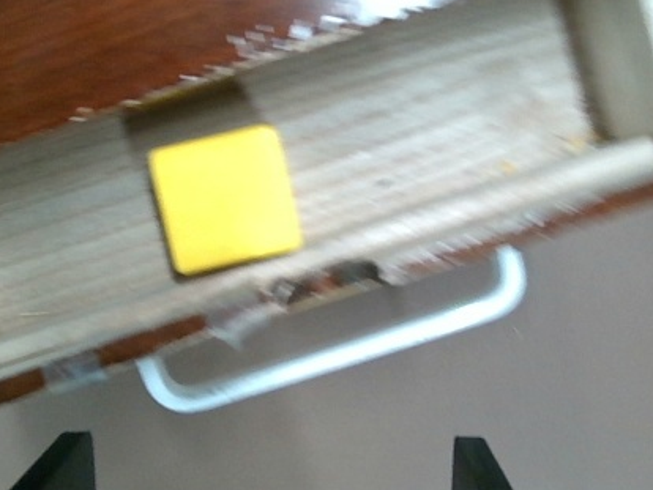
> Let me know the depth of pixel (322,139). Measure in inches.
11.1
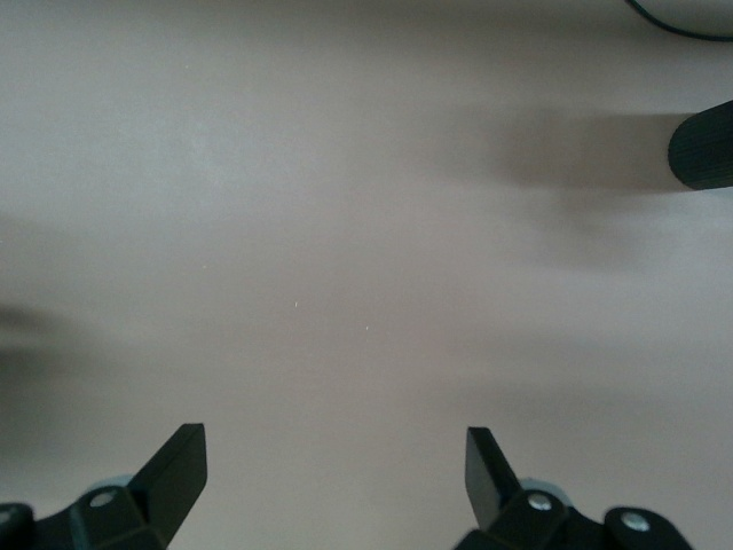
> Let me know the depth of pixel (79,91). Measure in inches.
22.5
